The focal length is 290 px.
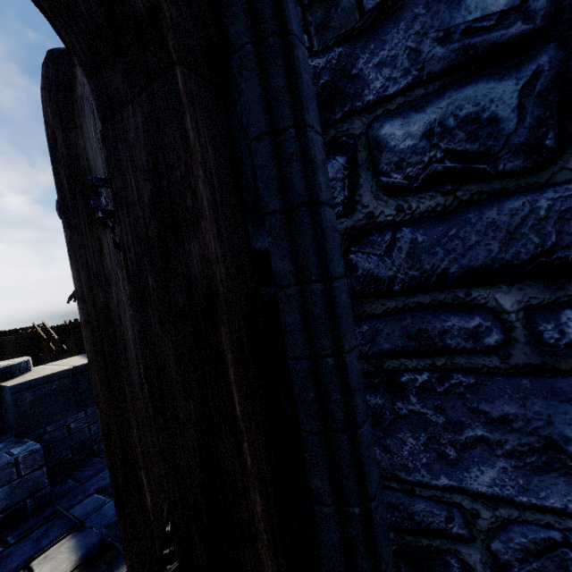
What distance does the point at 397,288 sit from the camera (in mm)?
885

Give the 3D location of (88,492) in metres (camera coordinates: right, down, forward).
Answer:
(-1.81, 1.89, 2.61)

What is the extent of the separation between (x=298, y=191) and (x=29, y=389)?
369cm

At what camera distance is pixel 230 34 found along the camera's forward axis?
2.27 feet

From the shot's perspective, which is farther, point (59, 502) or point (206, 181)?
point (59, 502)

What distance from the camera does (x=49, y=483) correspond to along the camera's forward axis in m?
2.86

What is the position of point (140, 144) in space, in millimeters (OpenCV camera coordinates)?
(-368, -359, 726)

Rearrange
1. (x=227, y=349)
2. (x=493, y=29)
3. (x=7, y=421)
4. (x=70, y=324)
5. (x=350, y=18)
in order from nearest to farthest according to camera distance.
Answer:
(x=227, y=349) < (x=493, y=29) < (x=350, y=18) < (x=7, y=421) < (x=70, y=324)

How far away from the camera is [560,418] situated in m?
0.71

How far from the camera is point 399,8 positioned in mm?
804

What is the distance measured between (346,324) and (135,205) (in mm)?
635

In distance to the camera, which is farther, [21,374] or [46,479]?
[21,374]

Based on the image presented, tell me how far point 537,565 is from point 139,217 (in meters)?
1.42

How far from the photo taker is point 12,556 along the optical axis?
6.68 ft

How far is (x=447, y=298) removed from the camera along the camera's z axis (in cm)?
82

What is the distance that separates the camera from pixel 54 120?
815mm

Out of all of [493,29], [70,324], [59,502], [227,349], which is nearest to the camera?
[227,349]

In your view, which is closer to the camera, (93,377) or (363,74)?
(93,377)

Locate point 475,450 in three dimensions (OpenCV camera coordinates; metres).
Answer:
(0.54, 0.47, 0.82)

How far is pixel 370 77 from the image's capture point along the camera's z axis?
861 millimetres

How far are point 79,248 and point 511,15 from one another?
4.13 ft

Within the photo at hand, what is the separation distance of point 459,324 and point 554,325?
20 centimetres

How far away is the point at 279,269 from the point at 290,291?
62 millimetres
